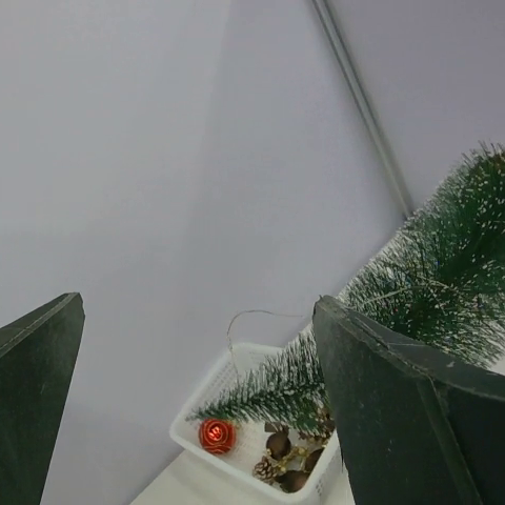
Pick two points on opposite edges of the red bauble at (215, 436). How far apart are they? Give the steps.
True span ≈ 7.3 cm
Edges: (199, 436), (235, 436)
Span in pixels = 235 − 199 = 36 px
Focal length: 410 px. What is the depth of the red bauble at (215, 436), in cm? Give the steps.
Distance from the camera = focal length × true span / span in pixels = 410 × 7.3 / 36 = 83.1 cm
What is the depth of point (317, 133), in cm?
98.9
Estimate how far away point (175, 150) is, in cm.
84.0
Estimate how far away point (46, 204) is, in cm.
74.7
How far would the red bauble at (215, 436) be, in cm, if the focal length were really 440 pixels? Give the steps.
Distance from the camera = focal length × true span / span in pixels = 440 × 7.3 / 36 = 89.2 cm
